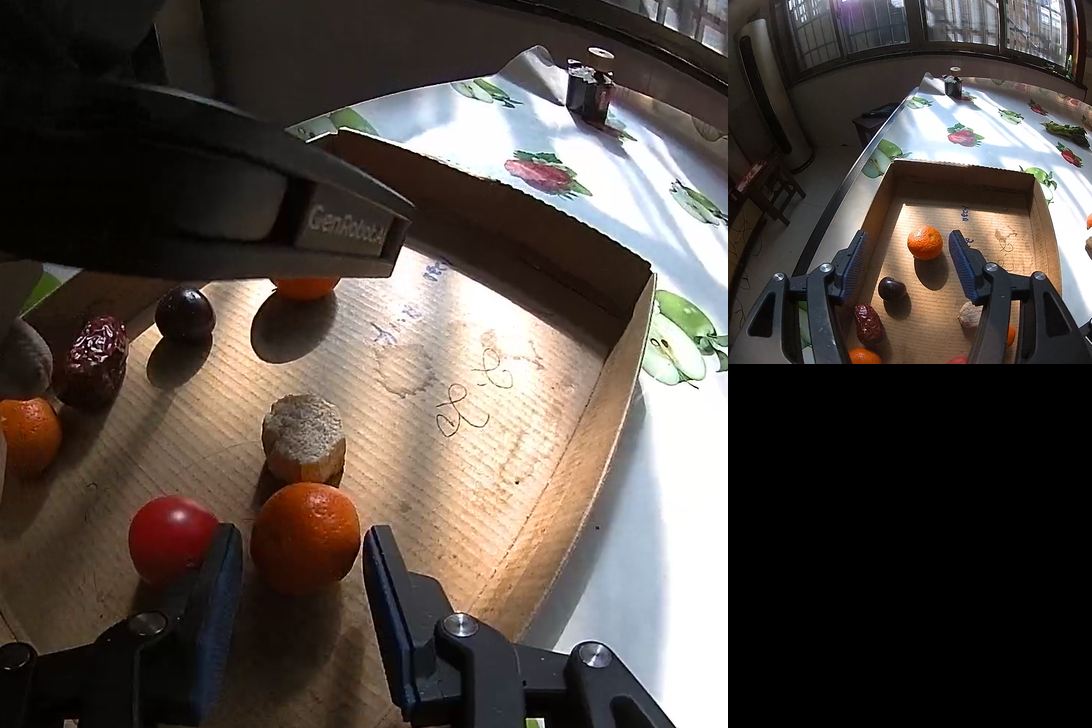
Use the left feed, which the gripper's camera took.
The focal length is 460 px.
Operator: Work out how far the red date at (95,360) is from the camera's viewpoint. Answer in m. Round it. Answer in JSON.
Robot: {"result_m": 0.16}
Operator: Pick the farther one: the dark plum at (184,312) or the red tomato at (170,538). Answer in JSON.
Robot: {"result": "dark plum"}
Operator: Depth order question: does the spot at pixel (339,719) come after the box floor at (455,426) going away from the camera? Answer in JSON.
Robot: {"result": false}
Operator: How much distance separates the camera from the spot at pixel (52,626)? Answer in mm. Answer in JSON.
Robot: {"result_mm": 110}
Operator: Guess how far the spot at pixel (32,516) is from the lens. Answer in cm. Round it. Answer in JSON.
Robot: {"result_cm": 13}
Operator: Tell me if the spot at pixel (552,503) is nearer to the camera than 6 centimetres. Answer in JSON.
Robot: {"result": false}
